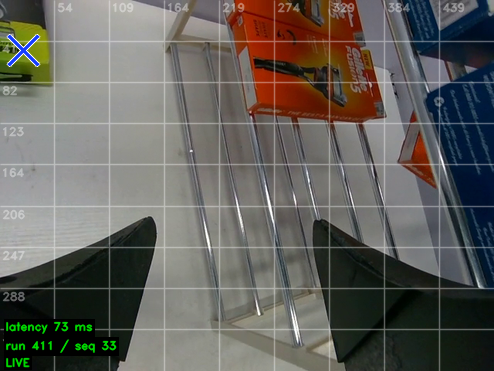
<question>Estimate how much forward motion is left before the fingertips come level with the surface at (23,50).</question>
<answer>9.9 inches</answer>
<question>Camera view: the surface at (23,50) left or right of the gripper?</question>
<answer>left</answer>
